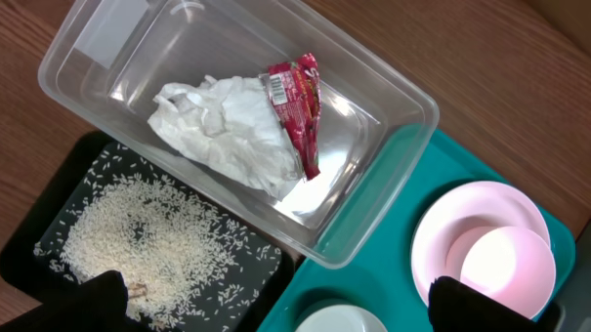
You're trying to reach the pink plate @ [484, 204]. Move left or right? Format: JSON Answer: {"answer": "right"}
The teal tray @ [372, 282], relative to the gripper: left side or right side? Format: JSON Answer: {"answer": "right"}
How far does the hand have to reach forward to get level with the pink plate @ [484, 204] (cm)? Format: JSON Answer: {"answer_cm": 27.4}
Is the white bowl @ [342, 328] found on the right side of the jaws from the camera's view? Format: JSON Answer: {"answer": true}
